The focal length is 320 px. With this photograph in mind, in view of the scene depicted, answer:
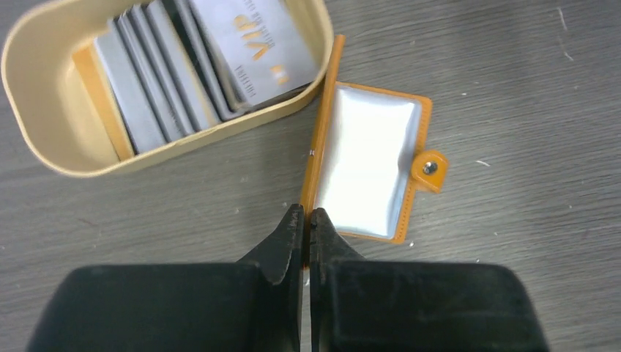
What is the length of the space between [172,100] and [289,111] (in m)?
0.072

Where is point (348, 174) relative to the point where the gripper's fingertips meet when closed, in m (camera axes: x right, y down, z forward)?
(0.029, -0.020, 0.066)

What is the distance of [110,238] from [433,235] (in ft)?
0.767

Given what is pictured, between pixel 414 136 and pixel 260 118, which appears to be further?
pixel 414 136

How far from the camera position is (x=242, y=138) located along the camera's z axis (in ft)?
0.738

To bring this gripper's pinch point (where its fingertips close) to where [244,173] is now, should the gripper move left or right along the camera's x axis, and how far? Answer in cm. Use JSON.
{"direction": "left", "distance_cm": 4.4}

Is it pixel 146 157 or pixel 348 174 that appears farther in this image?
pixel 348 174

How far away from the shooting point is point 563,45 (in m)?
0.219

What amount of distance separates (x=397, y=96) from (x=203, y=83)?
125 mm

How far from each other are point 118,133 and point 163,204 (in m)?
0.058

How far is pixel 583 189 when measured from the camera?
223 mm

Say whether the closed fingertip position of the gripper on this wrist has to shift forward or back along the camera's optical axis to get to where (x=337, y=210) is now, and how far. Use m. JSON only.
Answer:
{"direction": "forward", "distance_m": 0.068}

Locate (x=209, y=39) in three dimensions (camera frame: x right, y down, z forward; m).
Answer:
(-0.056, -0.077, 0.174)

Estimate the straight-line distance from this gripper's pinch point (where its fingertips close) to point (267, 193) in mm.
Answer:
82

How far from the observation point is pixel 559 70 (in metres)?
0.220

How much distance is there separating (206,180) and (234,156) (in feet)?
0.088

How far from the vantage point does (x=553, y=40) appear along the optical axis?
219mm

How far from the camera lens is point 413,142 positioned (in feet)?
0.701

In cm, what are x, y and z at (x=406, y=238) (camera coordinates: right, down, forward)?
(6.9, 4.3, 22.6)

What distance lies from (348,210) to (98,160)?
17.5cm

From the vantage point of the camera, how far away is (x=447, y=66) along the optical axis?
0.725 feet

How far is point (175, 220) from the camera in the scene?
228 millimetres

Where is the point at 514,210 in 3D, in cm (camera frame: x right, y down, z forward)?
(14.6, 2.3, 22.5)

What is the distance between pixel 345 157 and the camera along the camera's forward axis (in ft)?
0.703

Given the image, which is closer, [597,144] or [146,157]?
[146,157]
